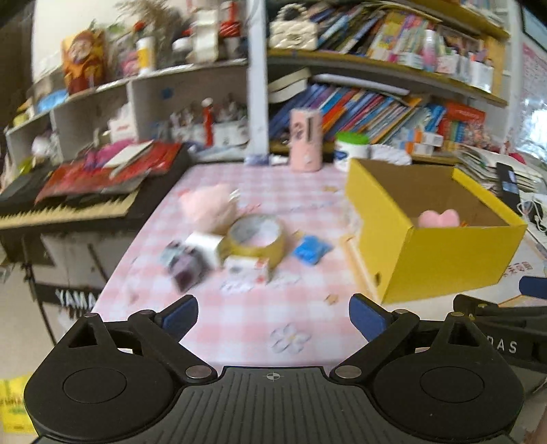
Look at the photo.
From the camera, how far is the surface at (143, 237) in centimetres? The surface at (143, 237) sits about 42.4 centimeters away.
How far away from the viewer does the surface at (209, 298) sit in centimetres? 31.4 centimeters from the camera.
Depth to the surface at (254, 355), please. (Unit: centimetres) 24.9 centimeters.
Say whether the surface at (281, 317) is located less than 13 centimeters from the camera that shot this. Yes or no? No.
Say which is more distant from the camera: the surface at (308, 174) or the surface at (312, 216). The surface at (308, 174) is more distant.
If I'm looking through this camera, how far away is the surface at (244, 278) in centimetres? Maybe 34.6 centimeters.
